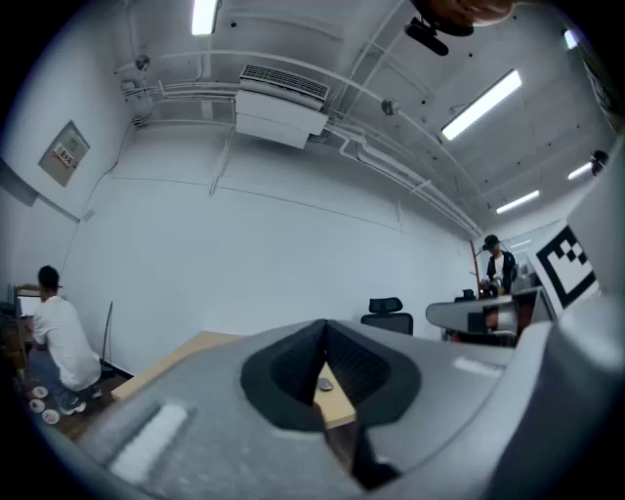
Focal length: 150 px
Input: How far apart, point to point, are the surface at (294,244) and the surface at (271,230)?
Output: about 0.26 metres
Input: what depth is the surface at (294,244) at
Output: about 1.43 metres
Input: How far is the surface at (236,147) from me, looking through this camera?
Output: about 1.50 metres
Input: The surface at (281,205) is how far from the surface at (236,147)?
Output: about 1.02 metres
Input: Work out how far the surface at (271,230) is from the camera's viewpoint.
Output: about 1.38 metres
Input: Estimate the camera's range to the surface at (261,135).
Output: about 1.38 metres
